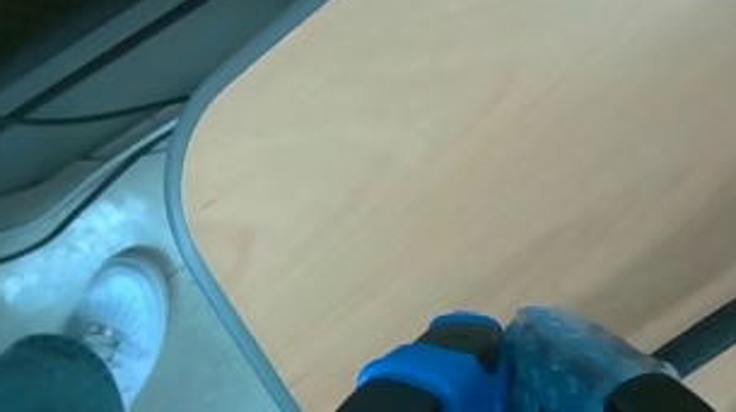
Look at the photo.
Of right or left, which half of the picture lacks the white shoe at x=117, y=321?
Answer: Right.
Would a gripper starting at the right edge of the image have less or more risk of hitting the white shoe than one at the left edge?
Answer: Less.
